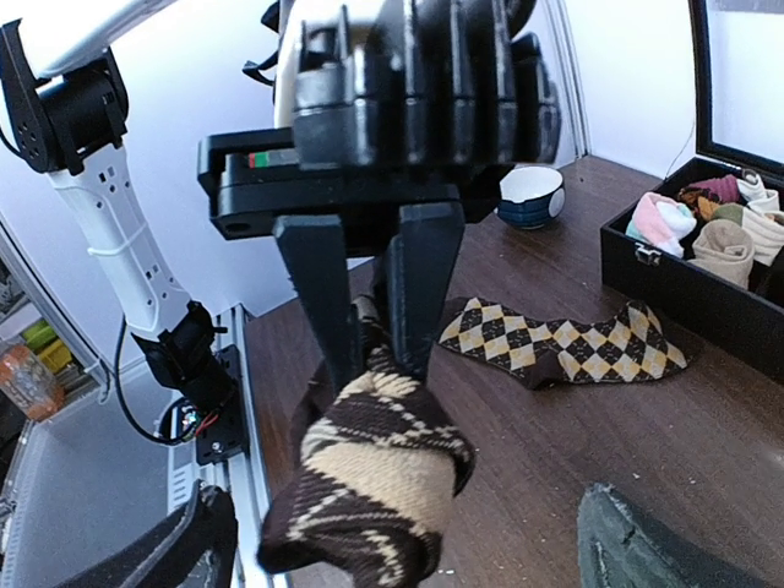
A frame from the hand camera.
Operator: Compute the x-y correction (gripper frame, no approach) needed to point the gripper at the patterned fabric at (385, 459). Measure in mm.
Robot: left by 5mm; up by 13mm
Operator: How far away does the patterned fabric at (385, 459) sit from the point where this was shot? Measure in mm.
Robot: around 92mm
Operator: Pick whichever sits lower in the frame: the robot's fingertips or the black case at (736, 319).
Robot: the robot's fingertips
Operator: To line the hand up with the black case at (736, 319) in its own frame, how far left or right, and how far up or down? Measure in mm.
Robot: right by 301mm; down by 51mm
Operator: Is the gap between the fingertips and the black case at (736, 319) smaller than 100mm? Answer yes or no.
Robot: no
